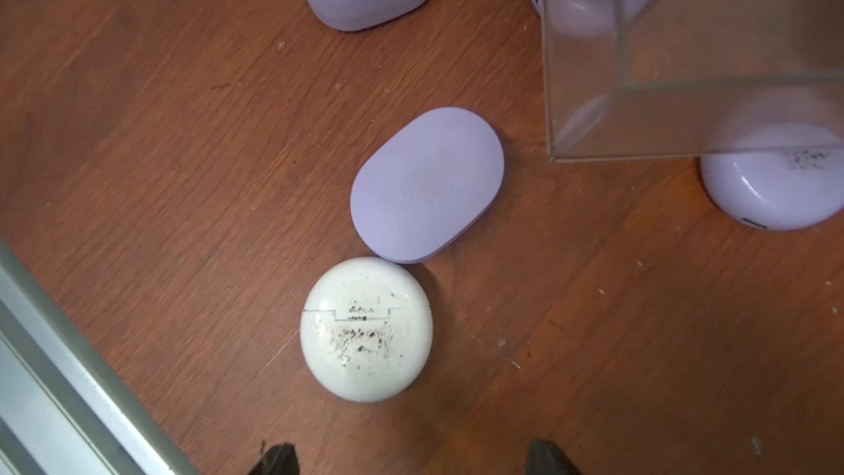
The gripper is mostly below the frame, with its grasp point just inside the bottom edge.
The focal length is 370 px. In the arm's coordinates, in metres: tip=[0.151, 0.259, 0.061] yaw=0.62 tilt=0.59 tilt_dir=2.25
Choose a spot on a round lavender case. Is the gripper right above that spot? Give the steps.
Round lavender case: pixel (427, 182)
Where the gripper would land: (423, 411)
Offset right in the picture: about 0.001 m
Offset up in the picture: about 0.078 m
Picture right, in the arm's axes = (cos(yaw), sin(yaw)) = (cos(0.62), sin(0.62)) = (0.814, 0.581)
Picture up, in the arm's axes = (-sin(yaw), cos(yaw)) = (-0.581, 0.814)
Move = offset right * picture right + offset up * picture up = 0.001 * (0.814, 0.581) + 0.078 * (-0.581, 0.814) = (-0.045, 0.064) m
Target = tip + move = (0.151, 0.259) + (-0.045, 0.064) = (0.106, 0.323) m
Distance to move = sqrt((-0.045)^2 + 0.064^2) = 0.078 m
Lined up (within 0.02 m)? 0.078 >= 0.02, so no
